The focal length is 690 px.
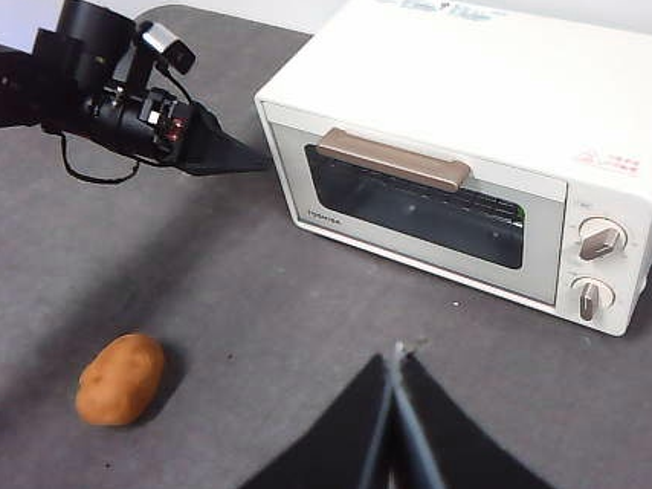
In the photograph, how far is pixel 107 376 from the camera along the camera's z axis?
2.085ft

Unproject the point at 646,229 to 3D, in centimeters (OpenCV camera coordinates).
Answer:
(24.0, -1.1, 49.6)

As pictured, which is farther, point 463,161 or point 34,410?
point 34,410

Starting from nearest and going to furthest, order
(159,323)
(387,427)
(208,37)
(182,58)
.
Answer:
(387,427) < (182,58) < (159,323) < (208,37)

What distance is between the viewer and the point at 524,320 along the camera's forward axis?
0.661 m

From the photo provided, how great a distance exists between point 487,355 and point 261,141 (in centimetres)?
43.0

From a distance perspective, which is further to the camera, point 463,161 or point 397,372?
point 463,161

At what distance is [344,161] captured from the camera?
0.591 metres

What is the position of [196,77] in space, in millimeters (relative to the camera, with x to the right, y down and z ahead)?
(-188, -245, 1031)

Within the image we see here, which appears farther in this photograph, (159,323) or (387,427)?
(159,323)

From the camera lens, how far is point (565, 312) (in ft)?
2.024

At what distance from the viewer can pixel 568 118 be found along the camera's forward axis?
545 millimetres

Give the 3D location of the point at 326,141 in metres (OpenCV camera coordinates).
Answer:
(0.000, -0.090, 0.601)

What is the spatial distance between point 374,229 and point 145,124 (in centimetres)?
23.6

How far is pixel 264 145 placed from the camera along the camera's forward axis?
901 millimetres

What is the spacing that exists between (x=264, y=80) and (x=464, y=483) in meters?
0.962

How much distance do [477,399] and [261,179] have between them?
393mm

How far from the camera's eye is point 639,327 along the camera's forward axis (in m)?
0.634

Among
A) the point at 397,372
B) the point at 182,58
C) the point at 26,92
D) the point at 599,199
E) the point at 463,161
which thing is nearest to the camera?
the point at 397,372

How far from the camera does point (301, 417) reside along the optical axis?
0.634 meters

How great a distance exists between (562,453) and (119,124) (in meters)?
0.479

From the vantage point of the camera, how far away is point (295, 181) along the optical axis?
70.7cm

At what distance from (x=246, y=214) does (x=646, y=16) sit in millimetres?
518
